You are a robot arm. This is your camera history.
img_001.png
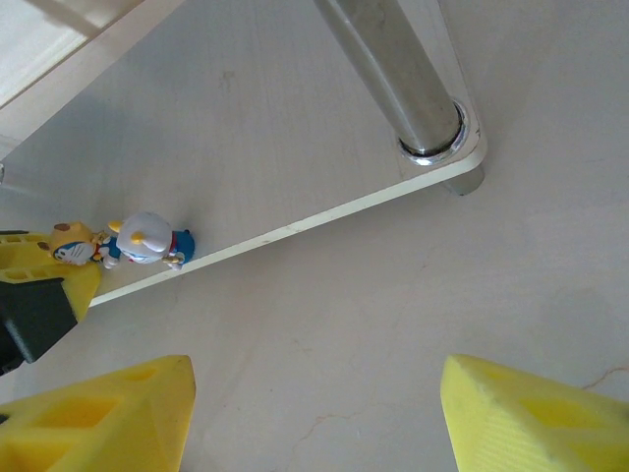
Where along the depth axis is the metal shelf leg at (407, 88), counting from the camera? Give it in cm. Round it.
12 cm.

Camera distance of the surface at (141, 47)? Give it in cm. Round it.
31 cm.

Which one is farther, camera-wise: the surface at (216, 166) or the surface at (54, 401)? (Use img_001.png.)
The surface at (216, 166).

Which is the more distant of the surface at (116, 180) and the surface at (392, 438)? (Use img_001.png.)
The surface at (116, 180).

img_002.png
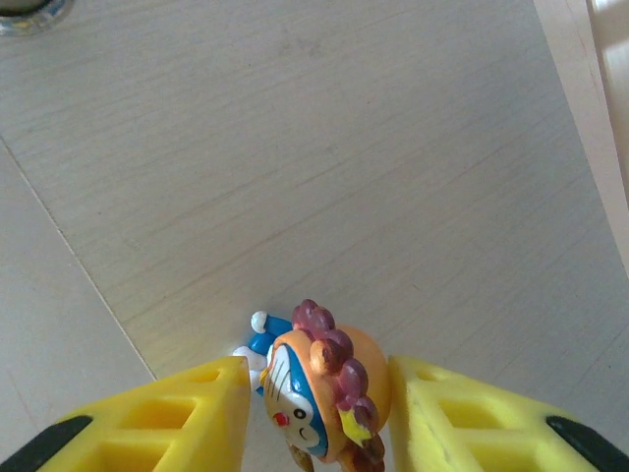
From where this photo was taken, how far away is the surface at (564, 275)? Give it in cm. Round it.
17 cm.

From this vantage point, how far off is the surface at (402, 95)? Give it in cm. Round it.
13 cm.

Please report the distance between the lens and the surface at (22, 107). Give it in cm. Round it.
9 cm.

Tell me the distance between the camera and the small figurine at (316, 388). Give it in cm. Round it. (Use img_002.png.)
8 cm.

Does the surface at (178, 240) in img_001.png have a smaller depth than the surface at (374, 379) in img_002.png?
No.

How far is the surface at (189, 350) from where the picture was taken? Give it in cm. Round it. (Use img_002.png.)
10 cm.

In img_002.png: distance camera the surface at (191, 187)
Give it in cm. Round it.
10 cm.

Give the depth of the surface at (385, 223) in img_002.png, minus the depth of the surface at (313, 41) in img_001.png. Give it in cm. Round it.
-8 cm.

